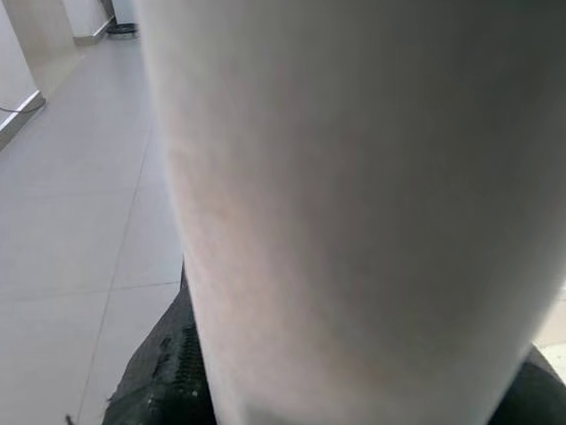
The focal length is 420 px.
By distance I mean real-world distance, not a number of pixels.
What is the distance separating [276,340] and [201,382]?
0.015 meters

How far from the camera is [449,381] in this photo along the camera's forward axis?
59 millimetres

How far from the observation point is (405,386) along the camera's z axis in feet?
0.195

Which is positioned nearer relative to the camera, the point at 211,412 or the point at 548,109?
the point at 548,109

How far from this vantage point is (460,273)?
0.050 metres

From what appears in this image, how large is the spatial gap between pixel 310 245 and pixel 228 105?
0.75 inches

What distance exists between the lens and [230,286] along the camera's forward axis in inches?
2.26

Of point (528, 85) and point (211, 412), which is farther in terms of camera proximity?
point (211, 412)

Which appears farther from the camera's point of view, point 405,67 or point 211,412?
point 211,412

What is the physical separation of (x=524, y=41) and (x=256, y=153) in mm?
29

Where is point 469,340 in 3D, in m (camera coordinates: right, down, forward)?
(0.025, 0.018, 0.055)

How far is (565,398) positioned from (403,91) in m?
0.057

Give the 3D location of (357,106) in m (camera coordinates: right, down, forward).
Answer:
(0.008, -0.011, 0.043)

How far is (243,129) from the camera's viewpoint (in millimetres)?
46

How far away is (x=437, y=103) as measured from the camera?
0.042 m

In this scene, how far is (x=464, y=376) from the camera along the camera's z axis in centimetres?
5.9

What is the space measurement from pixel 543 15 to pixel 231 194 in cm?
3.7

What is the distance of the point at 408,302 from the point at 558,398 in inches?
1.36

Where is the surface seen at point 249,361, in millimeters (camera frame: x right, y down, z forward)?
(-5, 22, 61)

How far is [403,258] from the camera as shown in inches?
1.97

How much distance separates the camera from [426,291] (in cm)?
5.2
